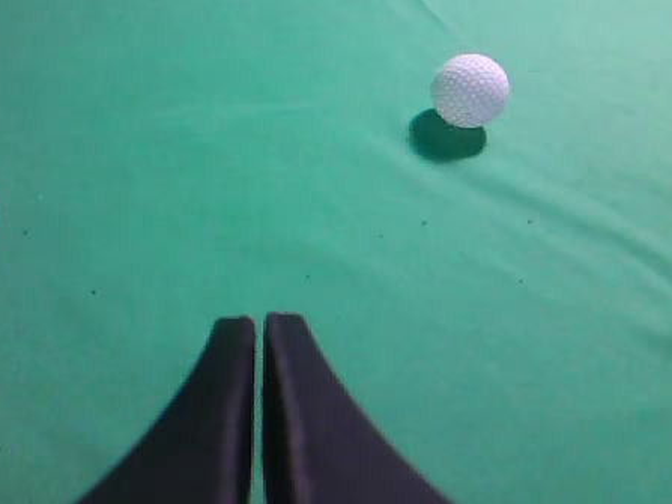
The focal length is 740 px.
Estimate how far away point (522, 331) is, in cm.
31.0
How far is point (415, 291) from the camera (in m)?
0.321
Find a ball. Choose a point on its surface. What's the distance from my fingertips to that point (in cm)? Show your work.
Where the fingertips would meet: at (265, 373), depth ≈ 12.0 cm
Ball: at (469, 89), depth ≈ 38.5 cm
Forward = object depth - fingertip depth = 38.5 - 12.0 = 26.5 cm
Right of the fingertips ≈ 11.1 cm
Down from the fingertips ≈ -7.8 cm
Distance = √(forward² + right² + down²) = √(26.5² + 11.1² + (-7.8)²) = 29.8 cm
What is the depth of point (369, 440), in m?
0.082
